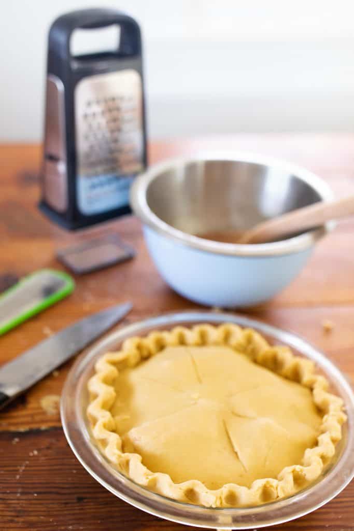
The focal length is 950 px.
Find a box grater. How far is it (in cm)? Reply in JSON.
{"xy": [92, 120], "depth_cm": 113.4}
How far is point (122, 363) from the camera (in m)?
0.922
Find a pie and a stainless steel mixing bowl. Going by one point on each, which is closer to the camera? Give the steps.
Pie: pixel (214, 417), depth ≈ 84.1 cm
Stainless steel mixing bowl: pixel (224, 210), depth ≈ 116.0 cm
Depths: 84.1 < 116.0
Answer: pie
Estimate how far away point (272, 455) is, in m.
0.823
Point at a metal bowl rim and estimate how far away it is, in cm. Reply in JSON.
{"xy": [221, 246], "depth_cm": 97.9}
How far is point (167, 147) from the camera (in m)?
1.436
